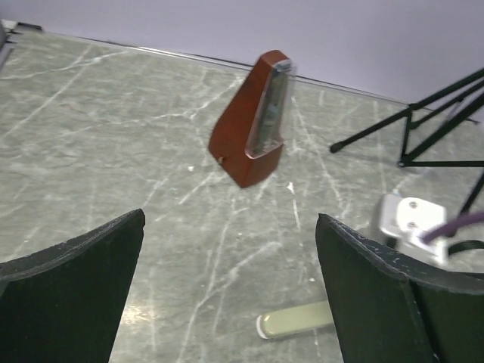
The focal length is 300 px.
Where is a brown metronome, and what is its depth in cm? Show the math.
Position in the image: (246, 143)
Edges: (227, 173), (294, 72)
Span in the image = √((294 − 227)² + (173 − 72)²) = 121 px
Real span ≈ 19.1 cm
Depth = focal length × real span / span in the image = 300 × 19.1 / 121 = 47.4 cm
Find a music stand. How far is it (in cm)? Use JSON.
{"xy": [452, 121], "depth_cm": 51.3}
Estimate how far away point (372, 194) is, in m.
0.570
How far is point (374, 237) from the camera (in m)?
0.218
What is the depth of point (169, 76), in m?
0.590
